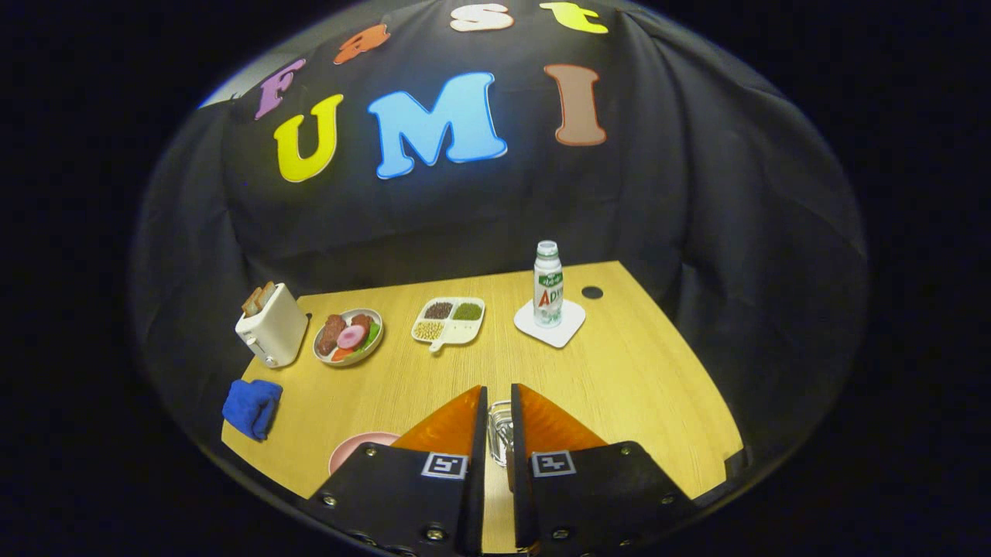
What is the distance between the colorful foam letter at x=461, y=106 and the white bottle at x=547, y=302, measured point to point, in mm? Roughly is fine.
590 millimetres.
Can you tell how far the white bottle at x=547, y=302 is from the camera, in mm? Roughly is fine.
483 millimetres.
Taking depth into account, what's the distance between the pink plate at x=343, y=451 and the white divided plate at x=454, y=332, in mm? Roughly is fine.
364 millimetres.
